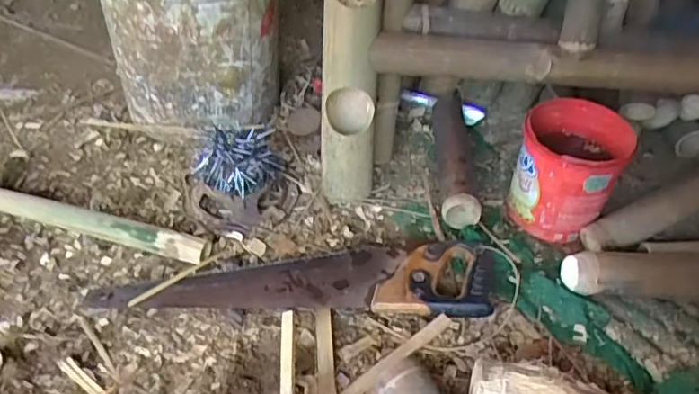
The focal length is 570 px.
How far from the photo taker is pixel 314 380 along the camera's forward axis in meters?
0.634

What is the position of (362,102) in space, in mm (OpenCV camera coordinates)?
(18, -131, 799)

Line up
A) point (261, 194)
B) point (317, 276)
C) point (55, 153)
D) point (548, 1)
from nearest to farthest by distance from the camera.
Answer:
1. point (317, 276)
2. point (261, 194)
3. point (55, 153)
4. point (548, 1)

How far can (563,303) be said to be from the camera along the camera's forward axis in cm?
71.9

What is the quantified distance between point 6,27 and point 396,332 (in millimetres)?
1060

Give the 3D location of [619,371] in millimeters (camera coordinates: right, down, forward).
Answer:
(312, 201, 664)

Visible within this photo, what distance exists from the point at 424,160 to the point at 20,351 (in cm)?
61.1

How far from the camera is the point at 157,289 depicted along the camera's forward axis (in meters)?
0.702

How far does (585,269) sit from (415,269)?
8.21 inches

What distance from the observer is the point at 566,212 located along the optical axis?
777 millimetres

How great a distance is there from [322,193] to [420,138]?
0.230 m

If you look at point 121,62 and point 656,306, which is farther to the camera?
point 121,62

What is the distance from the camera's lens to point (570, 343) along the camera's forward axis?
2.279 feet

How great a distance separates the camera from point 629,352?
673 mm

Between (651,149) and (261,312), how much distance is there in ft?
2.401

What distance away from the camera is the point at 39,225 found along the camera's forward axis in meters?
0.793

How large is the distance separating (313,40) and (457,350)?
29.52 inches

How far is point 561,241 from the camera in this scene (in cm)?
82.6

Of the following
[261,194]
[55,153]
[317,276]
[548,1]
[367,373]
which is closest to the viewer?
[367,373]

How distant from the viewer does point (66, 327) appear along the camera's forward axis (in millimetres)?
690

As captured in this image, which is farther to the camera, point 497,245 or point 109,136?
point 109,136

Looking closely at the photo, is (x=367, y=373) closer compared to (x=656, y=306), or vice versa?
(x=367, y=373)

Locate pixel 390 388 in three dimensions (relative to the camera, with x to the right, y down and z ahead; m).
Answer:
(0.042, 0.197, 0.591)
